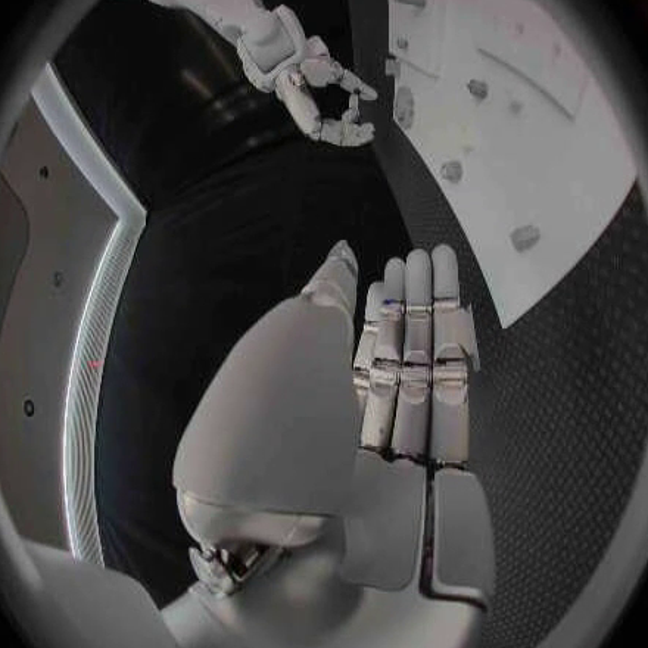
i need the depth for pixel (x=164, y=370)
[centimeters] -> 76.0
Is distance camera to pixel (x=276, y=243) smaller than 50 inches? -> Yes
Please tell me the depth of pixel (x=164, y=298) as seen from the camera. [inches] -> 36.0
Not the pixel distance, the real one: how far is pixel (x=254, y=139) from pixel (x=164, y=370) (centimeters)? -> 131.2
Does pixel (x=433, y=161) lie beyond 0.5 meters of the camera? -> No
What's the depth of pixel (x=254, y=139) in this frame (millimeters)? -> 1163
